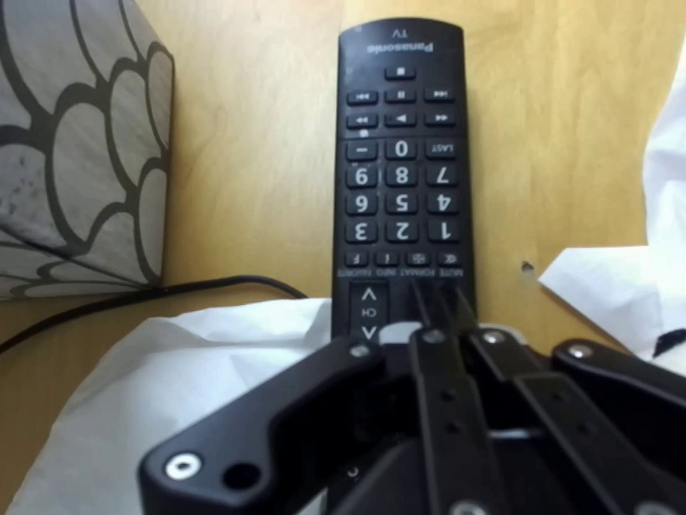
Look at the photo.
<question>Which is closer to the camera if you compare the spot at pixel column 45, row 48 and the black Panasonic remote at column 401, row 173?</question>
<answer>the spot at pixel column 45, row 48</answer>
<question>Give the depth of the spot at pixel column 623, row 99 relative to the camera. [centimeters]</question>
<answer>21.9 cm</answer>
<question>How far away from the viewer does the spot at pixel column 421, row 267 sit in centimeters?</question>
<answer>18.4 cm</answer>
<question>what depth is the spot at pixel column 457, row 63 at
[centimeters]</question>
<answer>20.5 cm</answer>
<question>Checking: how far is the spot at pixel column 316, row 38 from my camera right now in centimeters?</question>
<answer>24.2 cm</answer>
<question>Camera distance of the spot at pixel column 210, row 209 in centimeters?</question>
<answer>22.4 cm</answer>
